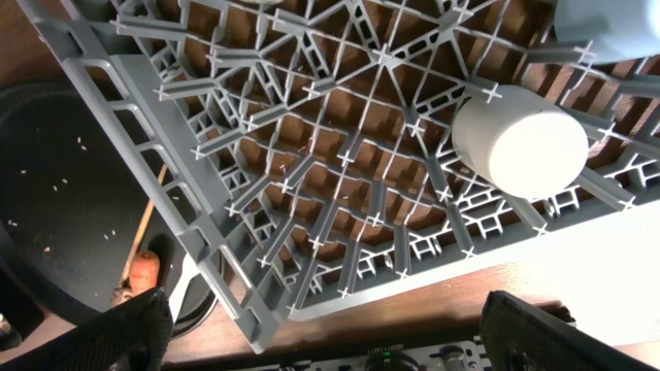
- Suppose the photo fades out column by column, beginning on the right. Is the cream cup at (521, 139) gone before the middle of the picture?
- Yes.
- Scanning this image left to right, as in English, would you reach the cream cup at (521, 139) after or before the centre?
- After.
